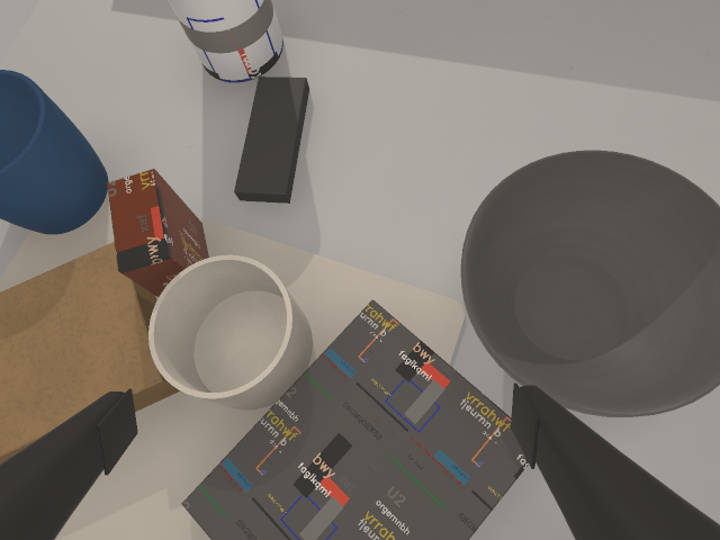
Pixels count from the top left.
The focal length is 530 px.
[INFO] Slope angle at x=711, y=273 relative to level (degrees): 69 deg
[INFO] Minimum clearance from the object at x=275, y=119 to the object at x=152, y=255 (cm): 3 centimetres
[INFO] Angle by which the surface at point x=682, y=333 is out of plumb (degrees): 37 deg
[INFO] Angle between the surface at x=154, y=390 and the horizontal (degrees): 89 deg
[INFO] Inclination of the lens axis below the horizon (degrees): 69 deg
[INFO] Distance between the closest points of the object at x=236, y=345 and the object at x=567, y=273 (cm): 9 centimetres
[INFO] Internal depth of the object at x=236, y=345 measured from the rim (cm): 5 centimetres
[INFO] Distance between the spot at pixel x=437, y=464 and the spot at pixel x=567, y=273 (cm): 14 centimetres
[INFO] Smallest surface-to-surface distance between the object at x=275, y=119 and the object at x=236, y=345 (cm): 6 centimetres
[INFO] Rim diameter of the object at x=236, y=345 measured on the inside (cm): 7 centimetres
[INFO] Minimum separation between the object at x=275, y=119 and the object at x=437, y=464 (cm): 10 centimetres
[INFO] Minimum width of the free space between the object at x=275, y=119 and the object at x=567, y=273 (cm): 13 centimetres
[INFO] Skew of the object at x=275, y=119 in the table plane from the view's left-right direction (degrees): 84 deg
